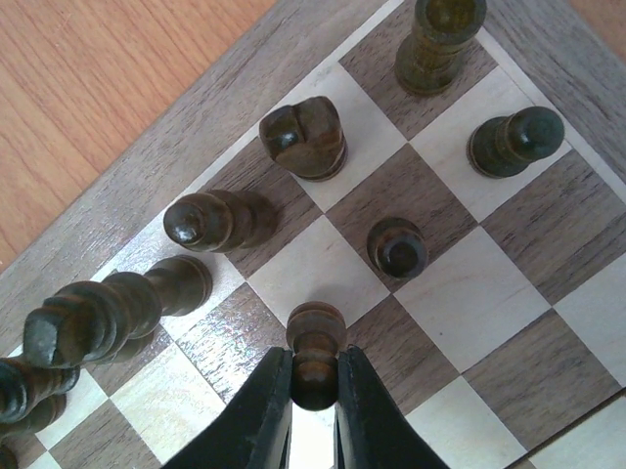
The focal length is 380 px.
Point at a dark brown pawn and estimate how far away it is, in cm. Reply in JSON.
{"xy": [316, 352], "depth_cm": 8.7}
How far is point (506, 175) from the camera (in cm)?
9.5
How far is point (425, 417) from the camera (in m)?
0.109
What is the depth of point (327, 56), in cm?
10.7
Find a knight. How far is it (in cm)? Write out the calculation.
Position in the image: (304, 137)
Edge pixels: (268, 154), (343, 131)
Size in the image = sqrt((343 - 268)**2 + (154 - 131)**2) = 78 px
True size ~ 1.6 cm
Distance from the camera = focal length * true size / size in the image = 380 * 1.6 / 78 = 7.8 cm
